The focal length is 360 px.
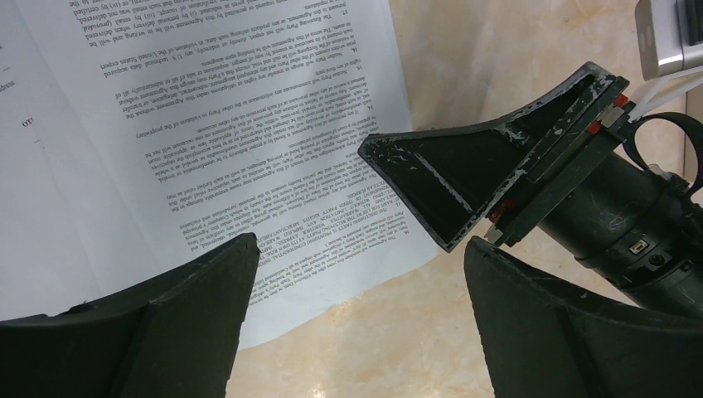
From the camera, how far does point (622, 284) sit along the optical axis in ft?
0.62

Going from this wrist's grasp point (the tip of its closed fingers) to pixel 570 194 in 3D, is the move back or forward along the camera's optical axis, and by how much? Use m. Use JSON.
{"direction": "forward", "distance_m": 0.032}

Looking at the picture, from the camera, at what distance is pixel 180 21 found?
0.732ft

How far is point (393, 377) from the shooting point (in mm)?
338

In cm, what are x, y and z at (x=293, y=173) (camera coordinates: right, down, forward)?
(-4.8, -1.9, 26.7)

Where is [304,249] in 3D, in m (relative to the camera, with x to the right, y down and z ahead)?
(-0.041, 0.040, 0.282)

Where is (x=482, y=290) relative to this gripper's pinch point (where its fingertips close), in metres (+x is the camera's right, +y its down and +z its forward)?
(0.044, 0.013, -0.023)

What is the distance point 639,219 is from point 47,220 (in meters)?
0.34

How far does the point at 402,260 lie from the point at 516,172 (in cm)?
17.1

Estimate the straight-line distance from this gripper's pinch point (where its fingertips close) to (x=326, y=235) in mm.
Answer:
138

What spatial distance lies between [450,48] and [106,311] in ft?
0.95

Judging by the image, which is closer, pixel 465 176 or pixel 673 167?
pixel 465 176

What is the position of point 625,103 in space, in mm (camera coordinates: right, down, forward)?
(119, -43, 158)

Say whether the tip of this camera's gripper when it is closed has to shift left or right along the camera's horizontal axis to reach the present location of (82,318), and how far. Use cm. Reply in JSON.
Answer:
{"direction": "left", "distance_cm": 4.9}

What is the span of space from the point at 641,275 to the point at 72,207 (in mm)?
329

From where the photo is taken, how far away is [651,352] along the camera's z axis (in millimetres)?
53

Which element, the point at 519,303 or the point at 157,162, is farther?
the point at 157,162

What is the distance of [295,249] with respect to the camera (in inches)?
10.97

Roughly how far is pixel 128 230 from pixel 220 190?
0.07 metres

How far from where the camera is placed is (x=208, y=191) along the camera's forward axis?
0.25 metres

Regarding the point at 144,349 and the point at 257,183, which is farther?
the point at 257,183

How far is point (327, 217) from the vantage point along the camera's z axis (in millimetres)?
283

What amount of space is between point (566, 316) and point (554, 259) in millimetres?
344

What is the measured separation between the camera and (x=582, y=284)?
1.307 feet

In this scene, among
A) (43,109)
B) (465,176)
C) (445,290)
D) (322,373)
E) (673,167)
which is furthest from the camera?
(673,167)

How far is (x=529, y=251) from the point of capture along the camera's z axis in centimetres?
36.2

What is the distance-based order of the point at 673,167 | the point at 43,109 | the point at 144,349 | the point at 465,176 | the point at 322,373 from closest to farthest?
1. the point at 144,349
2. the point at 465,176
3. the point at 43,109
4. the point at 322,373
5. the point at 673,167
